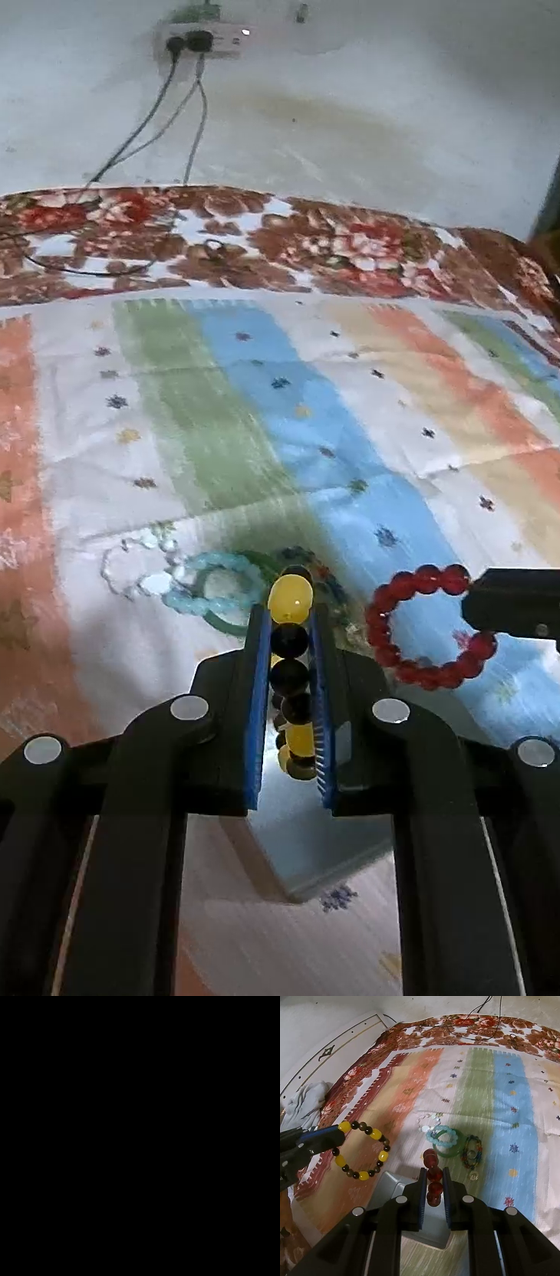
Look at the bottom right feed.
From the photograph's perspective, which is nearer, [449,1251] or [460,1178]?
[449,1251]

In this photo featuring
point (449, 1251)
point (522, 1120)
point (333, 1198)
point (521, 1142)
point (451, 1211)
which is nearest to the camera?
point (451, 1211)

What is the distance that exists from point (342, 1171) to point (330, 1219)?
5.63 inches

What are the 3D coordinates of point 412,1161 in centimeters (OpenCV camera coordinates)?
(-1.8, 5.6, 31.2)

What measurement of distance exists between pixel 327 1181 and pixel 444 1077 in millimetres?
495

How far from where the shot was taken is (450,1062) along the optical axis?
48.6 centimetres

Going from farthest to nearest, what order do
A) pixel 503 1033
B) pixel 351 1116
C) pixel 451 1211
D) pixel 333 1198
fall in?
1. pixel 503 1033
2. pixel 351 1116
3. pixel 333 1198
4. pixel 451 1211

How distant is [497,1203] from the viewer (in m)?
0.209

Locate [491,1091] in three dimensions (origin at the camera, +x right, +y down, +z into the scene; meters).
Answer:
(0.200, -0.129, 0.353)

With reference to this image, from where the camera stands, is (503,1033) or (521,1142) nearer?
(521,1142)

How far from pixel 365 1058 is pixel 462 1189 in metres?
0.920

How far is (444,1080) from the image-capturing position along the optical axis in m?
0.434

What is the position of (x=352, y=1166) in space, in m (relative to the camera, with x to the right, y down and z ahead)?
(-0.182, 0.079, 0.345)

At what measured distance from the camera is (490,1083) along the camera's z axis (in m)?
0.369

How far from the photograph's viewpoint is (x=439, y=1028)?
0.692 m

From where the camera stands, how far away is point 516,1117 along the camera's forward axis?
0.950 feet

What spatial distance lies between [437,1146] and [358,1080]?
548mm

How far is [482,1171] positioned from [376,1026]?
124.7 centimetres

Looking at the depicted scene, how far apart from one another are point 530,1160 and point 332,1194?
0.495 m

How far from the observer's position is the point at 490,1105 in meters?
0.330

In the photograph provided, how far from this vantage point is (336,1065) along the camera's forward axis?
2.369 ft

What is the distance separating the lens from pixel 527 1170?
22.0cm

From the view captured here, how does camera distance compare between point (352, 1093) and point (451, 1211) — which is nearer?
point (451, 1211)
